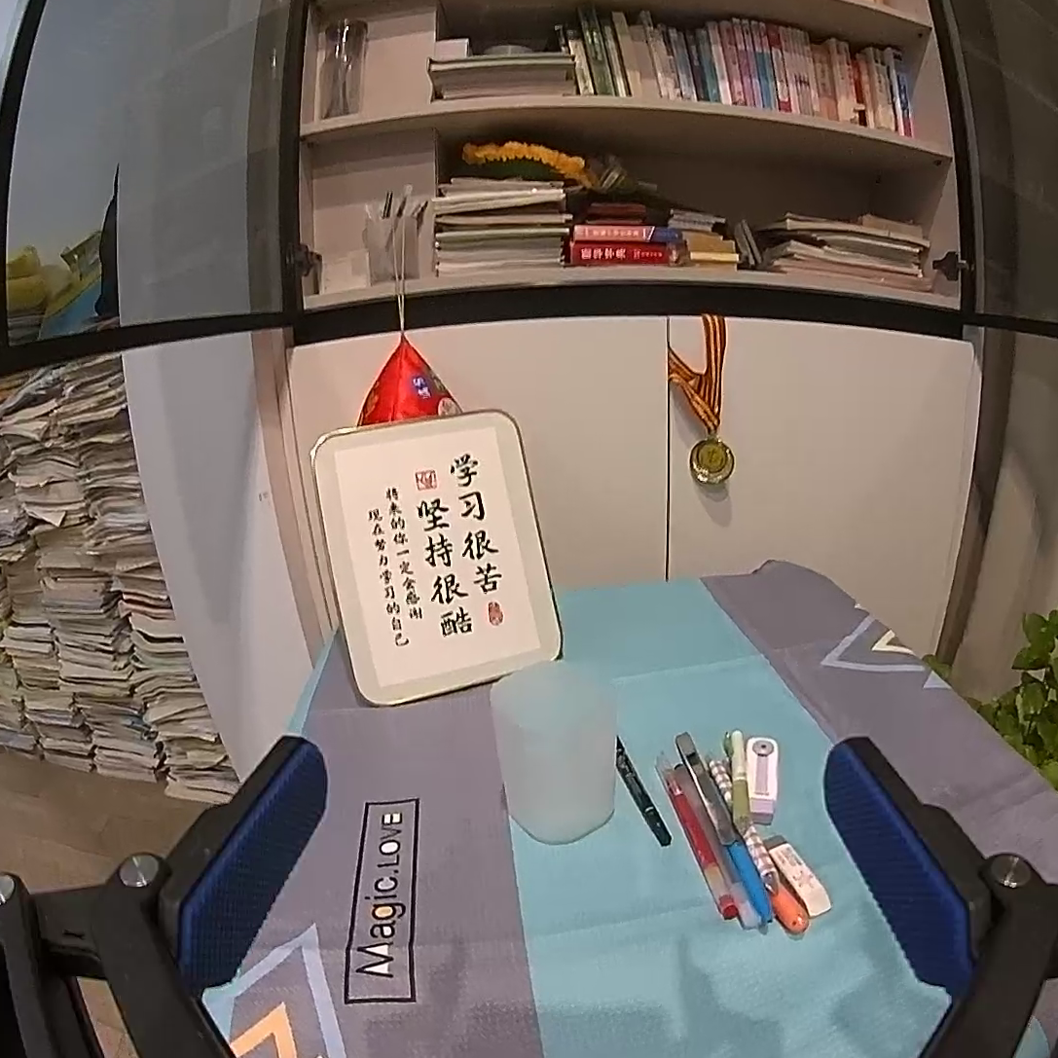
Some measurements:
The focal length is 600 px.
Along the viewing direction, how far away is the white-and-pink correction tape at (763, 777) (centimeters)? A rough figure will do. 38cm
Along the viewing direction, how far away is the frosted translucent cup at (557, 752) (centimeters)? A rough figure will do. 32cm
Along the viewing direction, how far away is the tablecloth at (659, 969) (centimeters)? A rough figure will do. 26cm
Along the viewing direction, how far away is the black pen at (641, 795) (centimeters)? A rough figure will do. 39cm
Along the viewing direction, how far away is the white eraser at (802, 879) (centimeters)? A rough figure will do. 30cm
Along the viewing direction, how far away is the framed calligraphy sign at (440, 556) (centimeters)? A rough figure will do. 51cm
